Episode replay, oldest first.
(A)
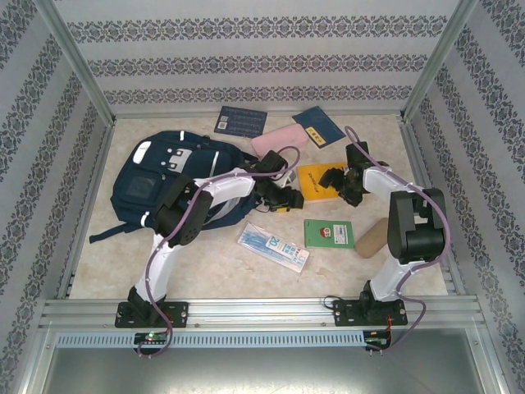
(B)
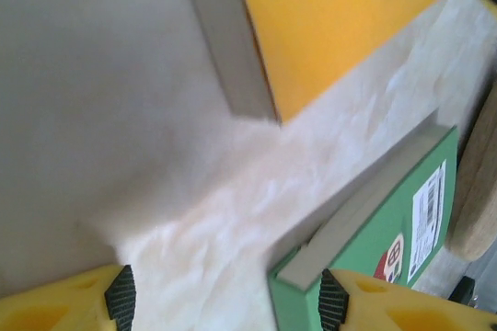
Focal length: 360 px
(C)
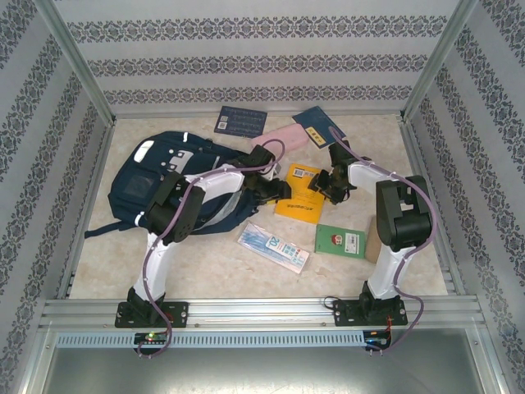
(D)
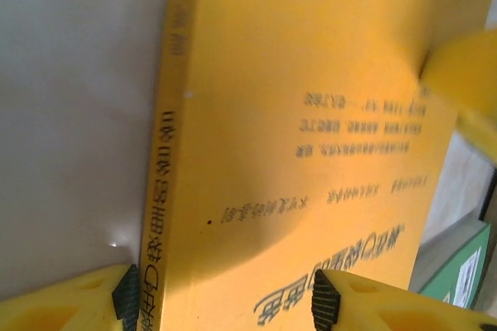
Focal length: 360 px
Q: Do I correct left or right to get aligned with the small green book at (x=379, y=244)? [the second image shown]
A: Right
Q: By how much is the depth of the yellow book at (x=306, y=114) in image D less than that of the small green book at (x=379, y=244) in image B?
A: 0.063 m
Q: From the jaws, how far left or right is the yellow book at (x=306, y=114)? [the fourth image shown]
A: Right: 0.022 m
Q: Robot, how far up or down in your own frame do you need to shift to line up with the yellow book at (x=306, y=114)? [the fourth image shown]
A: Up: 0.037 m
